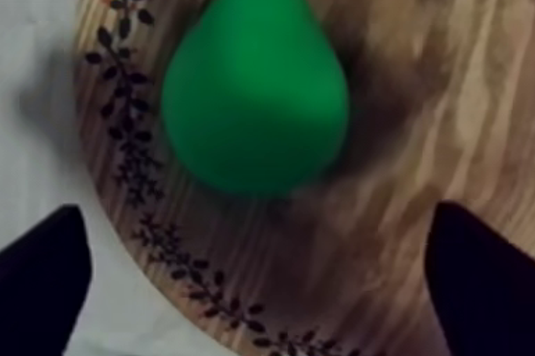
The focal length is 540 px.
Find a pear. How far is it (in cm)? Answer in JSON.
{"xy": [254, 85], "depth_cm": 16.7}
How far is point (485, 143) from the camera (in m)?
0.22
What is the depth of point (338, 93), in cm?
17.9
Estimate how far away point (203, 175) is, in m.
0.18
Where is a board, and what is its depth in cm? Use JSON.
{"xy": [520, 66], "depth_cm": 21.4}
